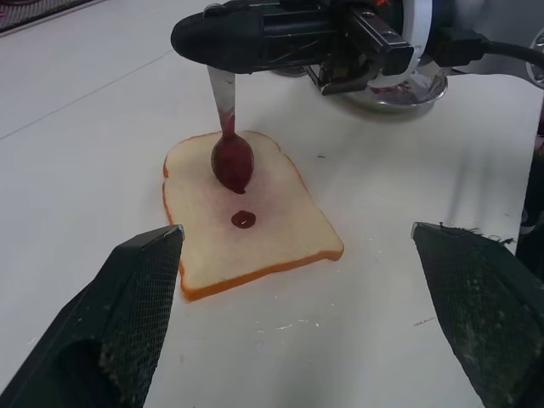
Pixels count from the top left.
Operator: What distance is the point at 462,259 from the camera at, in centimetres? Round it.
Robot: 8 cm from the camera.
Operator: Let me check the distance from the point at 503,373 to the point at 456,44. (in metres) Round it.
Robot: Around 0.15 m, point to point.
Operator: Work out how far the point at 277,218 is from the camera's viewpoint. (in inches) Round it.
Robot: Approximately 9 in.
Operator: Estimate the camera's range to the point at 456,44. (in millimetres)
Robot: I'd say 157 mm.
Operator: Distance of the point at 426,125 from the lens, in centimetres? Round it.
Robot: 34 cm or so.
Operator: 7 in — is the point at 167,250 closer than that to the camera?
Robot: yes
